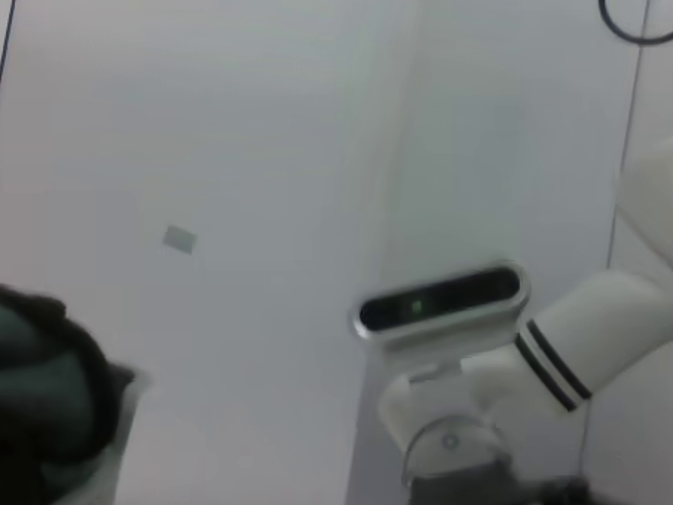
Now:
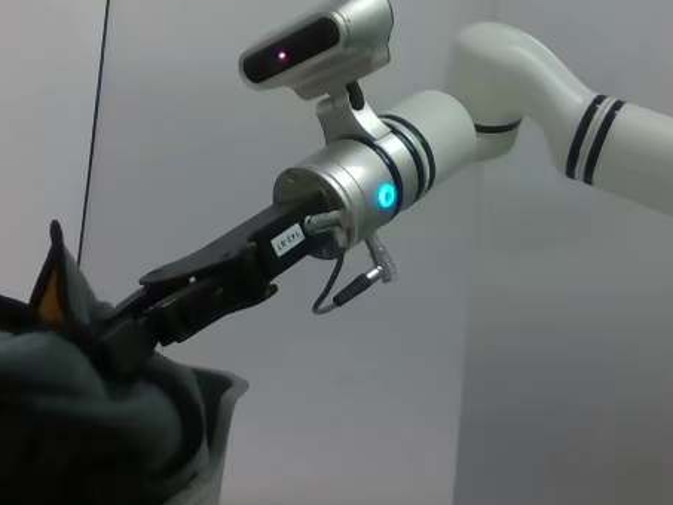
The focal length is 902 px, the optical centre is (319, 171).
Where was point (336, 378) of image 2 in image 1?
[233, 377]
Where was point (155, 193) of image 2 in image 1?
[56, 176]
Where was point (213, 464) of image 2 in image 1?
[112, 461]
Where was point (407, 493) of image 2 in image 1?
[297, 497]
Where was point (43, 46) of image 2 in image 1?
out of view
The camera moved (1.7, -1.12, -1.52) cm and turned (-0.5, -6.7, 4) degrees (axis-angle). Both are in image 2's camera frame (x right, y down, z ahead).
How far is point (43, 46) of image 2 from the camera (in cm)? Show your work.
Match in image 1: out of view, so can't triangulate
Depth by eye ~ 82.0 cm
